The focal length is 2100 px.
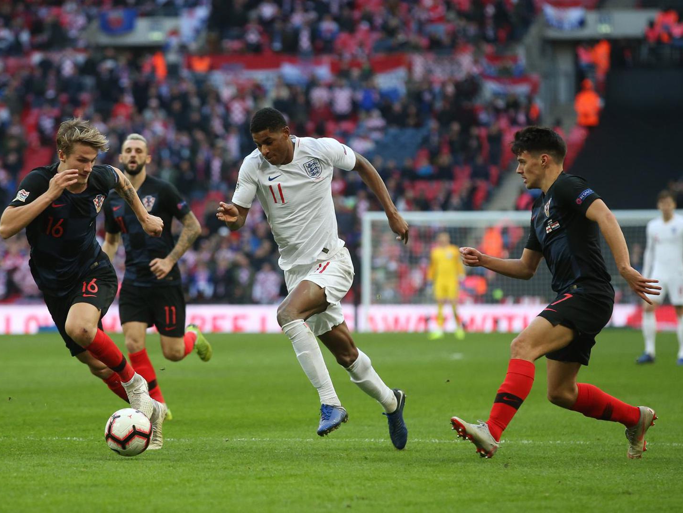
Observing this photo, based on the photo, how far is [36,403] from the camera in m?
21.8

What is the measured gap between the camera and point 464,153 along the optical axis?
186 ft

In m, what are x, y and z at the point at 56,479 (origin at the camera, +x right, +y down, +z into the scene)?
(-1.66, 1.30, 12.18)

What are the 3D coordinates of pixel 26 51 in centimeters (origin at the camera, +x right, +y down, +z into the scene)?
(-1010, -656, 6724)

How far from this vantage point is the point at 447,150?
56867mm

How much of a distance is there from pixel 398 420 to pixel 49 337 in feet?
99.8

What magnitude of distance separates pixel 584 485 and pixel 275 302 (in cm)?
3654

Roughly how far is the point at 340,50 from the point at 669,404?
147 ft

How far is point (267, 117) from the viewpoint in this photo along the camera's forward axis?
48.7 ft

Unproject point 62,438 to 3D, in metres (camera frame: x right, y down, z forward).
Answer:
(-2.17, 1.41, 16.31)

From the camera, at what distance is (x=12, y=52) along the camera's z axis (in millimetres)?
67296

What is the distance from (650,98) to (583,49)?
3608 mm

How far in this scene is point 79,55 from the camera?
216 ft

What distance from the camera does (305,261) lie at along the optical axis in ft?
50.1

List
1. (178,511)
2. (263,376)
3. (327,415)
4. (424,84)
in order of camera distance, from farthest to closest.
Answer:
(424,84), (263,376), (327,415), (178,511)

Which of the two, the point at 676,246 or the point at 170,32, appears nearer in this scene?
the point at 676,246

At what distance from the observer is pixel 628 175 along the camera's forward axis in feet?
195

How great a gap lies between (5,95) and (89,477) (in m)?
51.3

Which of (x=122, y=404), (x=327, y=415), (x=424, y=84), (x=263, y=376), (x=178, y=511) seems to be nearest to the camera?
(x=178, y=511)

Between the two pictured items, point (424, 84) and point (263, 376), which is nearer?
point (263, 376)

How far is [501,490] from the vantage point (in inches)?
458

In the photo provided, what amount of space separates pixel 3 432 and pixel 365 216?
32019mm

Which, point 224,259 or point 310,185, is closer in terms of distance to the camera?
point 310,185
